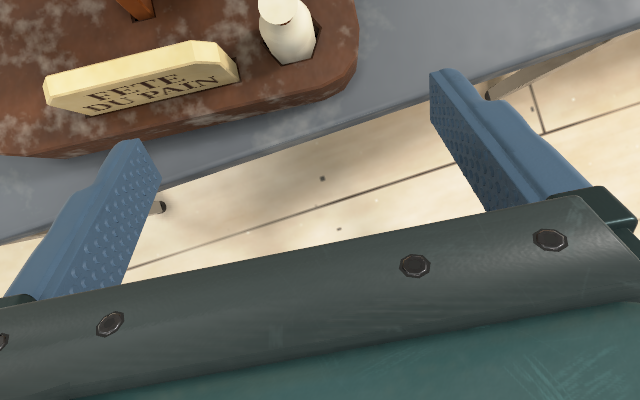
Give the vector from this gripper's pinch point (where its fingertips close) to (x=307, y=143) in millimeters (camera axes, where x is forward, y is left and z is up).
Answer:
(990, 24, 138)

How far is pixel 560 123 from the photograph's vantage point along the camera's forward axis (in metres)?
1.094

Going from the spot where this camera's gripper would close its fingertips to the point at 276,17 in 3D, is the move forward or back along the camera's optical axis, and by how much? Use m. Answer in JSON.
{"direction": "forward", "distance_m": 0.044}

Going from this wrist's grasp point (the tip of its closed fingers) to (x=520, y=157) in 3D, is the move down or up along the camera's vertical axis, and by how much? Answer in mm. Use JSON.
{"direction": "down", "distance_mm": 17}

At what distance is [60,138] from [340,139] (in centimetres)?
92.1

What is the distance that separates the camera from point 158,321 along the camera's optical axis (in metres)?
0.062

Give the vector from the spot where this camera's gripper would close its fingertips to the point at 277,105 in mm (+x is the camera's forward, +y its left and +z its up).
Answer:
(115, 16, 37)

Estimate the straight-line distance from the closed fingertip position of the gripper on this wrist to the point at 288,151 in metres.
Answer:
1.004

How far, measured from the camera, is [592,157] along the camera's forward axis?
1095 millimetres

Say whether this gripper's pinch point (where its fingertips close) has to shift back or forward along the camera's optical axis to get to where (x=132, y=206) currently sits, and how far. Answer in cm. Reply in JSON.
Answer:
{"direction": "back", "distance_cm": 1.8}

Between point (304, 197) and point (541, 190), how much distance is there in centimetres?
106.9

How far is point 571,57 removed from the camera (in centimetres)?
69.2

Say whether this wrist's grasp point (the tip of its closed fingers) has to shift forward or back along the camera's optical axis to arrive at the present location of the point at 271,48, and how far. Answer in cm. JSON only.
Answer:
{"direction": "forward", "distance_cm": 7.4}

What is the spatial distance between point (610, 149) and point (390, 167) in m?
0.612

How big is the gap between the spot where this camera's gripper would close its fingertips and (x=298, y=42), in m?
0.089

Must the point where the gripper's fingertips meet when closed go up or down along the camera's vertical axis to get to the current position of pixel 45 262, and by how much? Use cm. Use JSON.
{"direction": "down", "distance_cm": 4.3}

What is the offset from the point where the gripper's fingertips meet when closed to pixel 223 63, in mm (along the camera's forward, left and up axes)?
(64, 40, 47)

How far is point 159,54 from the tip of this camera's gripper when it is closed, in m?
0.097

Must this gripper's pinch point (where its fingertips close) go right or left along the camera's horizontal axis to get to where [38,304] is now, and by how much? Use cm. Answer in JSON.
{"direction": "left", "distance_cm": 3.9}

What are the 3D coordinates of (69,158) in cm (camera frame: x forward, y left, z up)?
(29.4, 18.9, 3.1)
